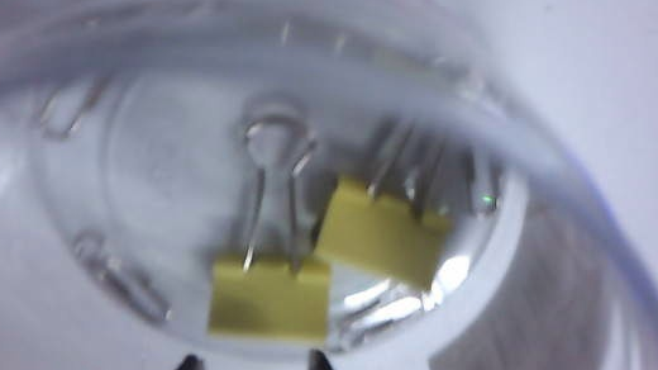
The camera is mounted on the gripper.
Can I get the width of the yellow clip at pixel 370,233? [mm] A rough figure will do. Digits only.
15

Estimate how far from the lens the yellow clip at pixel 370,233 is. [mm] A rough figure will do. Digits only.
113

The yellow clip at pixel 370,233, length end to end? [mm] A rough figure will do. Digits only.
24

